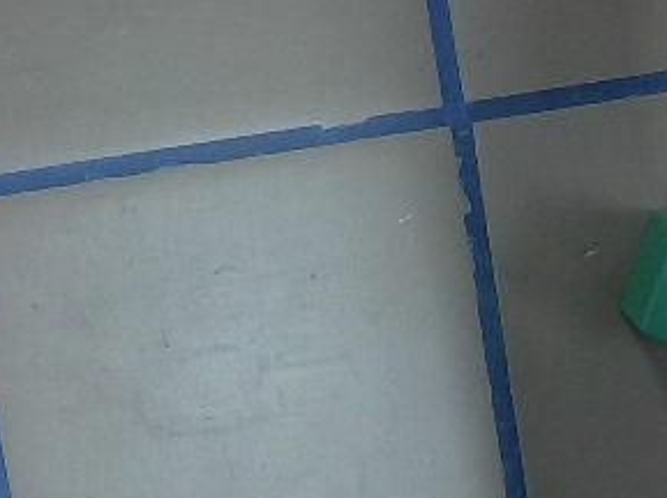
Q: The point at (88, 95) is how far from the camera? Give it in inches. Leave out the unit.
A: 19.5
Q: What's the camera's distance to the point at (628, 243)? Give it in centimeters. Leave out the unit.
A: 48.9
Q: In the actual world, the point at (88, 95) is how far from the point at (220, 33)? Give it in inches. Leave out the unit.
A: 2.6
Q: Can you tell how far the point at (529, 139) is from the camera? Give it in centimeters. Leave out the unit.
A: 48.4
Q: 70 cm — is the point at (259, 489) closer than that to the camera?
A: yep
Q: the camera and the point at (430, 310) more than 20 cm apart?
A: yep
